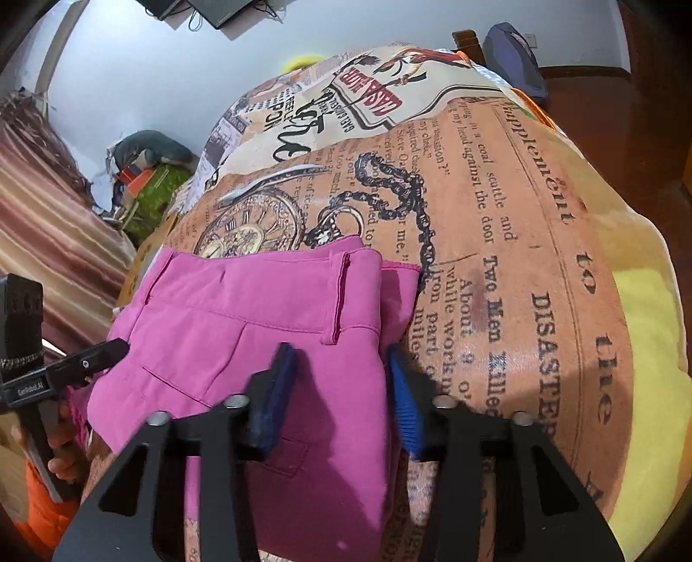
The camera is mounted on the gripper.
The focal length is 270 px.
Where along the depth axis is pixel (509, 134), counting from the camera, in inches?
around 6 in
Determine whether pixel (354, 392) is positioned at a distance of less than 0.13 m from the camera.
yes
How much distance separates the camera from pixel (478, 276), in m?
around 0.12 m
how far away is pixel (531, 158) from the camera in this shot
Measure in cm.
around 13 cm
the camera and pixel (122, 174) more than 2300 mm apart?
no
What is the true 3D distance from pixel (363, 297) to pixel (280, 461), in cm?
around 8 cm
